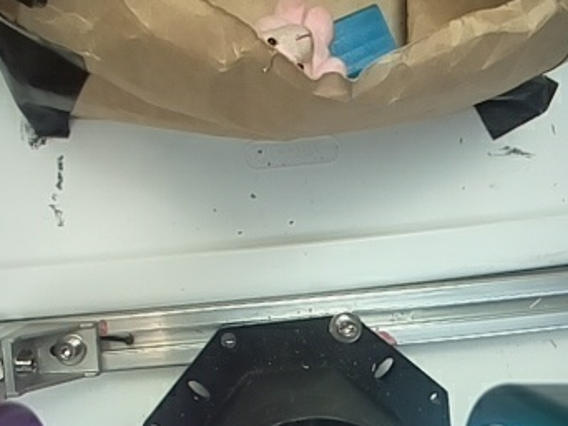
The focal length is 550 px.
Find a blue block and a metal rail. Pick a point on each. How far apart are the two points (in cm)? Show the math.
Blue block: at (362, 40), depth: about 27.3 cm
Metal rail: at (485, 313), depth: about 27.5 cm
Offset across the image: about 15.1 cm
Depth offset = 27.5 - 27.3 = 0.2 cm
Distance = sqrt(offset across the image^2 + depth offset^2) = sqrt(15.1^2 + 0.2^2) = 15.1 cm
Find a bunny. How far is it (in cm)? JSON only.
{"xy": [299, 34], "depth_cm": 26.7}
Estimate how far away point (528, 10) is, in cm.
16.6
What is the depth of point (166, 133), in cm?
27.7
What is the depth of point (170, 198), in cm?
27.6
